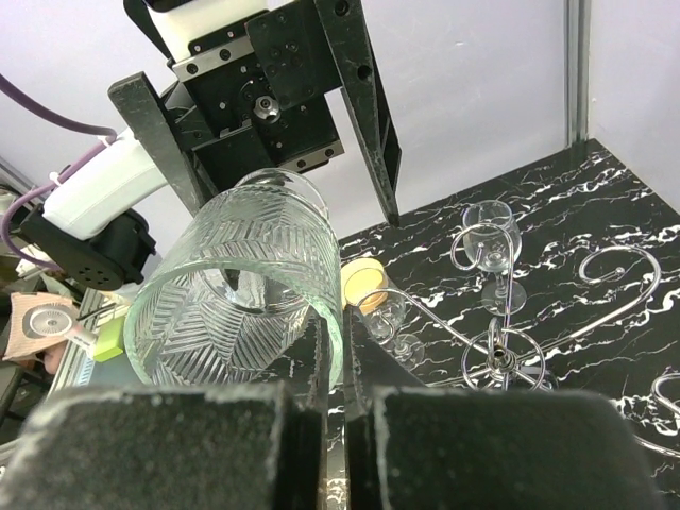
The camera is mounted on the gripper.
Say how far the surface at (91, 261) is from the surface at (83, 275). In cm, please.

3.4 cm

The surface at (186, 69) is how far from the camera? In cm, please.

22.7 cm

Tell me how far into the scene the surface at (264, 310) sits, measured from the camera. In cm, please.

17.1 cm

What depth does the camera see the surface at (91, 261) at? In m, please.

0.468 m

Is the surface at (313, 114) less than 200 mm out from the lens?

No

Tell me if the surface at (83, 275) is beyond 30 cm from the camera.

Yes

